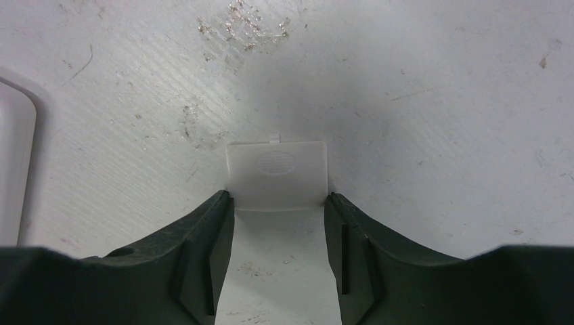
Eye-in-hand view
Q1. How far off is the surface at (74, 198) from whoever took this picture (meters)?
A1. Somewhere near 0.156 meters.

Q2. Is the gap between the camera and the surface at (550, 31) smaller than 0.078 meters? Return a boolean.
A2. False

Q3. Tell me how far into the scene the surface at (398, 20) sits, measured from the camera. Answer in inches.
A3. 4.7 inches, roughly.

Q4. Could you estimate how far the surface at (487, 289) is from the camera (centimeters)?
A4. It's roughly 4.0 centimeters from the lens.

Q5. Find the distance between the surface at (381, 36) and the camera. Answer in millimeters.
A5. Depth: 121 millimeters.

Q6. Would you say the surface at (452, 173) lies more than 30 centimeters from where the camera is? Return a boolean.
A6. False

